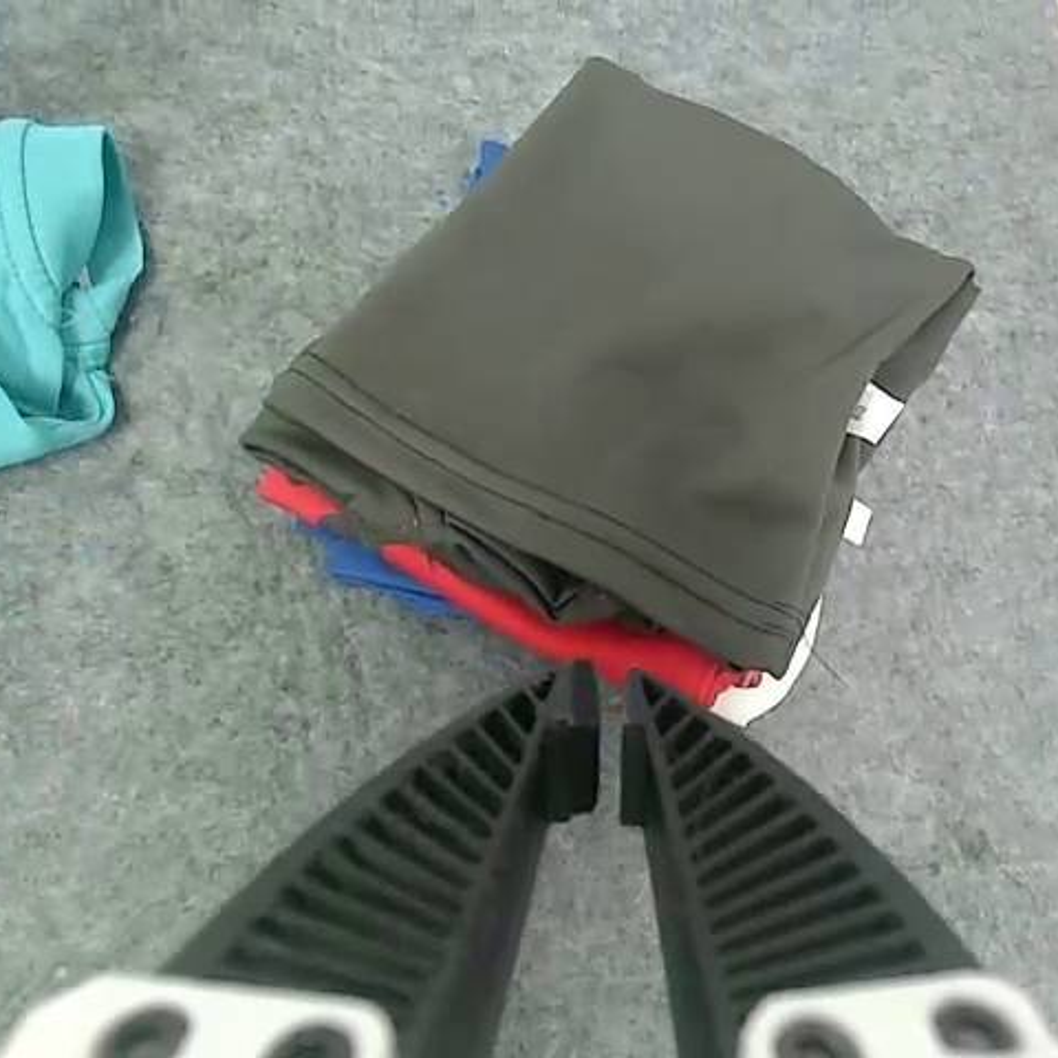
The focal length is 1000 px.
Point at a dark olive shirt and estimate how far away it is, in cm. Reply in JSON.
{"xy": [644, 353], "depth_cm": 27.9}
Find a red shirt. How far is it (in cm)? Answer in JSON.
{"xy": [490, 600], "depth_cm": 28.3}
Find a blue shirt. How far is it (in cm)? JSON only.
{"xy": [369, 565], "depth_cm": 29.6}
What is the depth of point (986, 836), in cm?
34.1
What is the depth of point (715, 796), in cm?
10.5
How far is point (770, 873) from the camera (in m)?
0.094
